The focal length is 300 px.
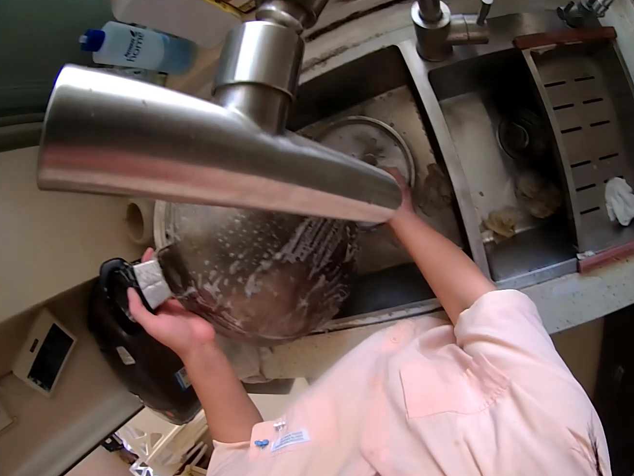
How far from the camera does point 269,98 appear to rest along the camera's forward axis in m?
0.078

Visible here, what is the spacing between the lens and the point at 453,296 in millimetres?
324

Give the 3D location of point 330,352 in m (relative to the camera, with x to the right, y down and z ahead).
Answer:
(0.022, 0.210, 0.517)

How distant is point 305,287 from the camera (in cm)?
36.7

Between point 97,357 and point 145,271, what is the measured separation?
1.426ft

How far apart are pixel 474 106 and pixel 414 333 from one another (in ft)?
1.616

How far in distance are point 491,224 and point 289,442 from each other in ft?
1.782

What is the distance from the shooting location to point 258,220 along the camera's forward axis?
33.2cm

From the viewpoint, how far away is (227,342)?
56.1cm

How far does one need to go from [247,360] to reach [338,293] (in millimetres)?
296

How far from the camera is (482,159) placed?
1.802 feet

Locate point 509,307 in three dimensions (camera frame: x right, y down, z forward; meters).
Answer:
(0.195, 0.071, 0.251)

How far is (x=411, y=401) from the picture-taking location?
0.694ft

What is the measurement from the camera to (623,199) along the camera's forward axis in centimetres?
29.0

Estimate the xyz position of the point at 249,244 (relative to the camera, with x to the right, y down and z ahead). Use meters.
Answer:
(-0.076, 0.007, 0.327)

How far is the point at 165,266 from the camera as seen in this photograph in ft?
1.104
